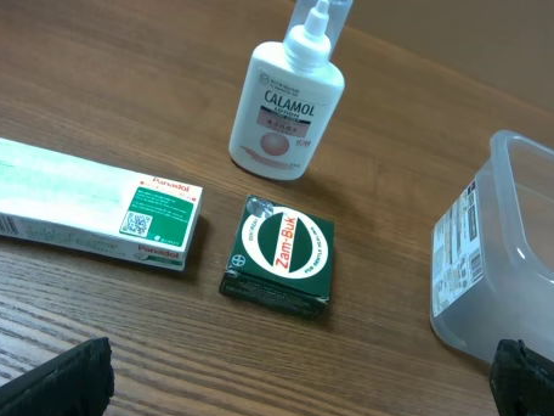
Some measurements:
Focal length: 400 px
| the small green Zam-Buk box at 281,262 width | 6.1 cm |
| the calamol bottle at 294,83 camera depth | 24.3 cm |
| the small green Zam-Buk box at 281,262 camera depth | 23.2 cm |
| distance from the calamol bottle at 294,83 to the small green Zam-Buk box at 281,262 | 11.0 cm |
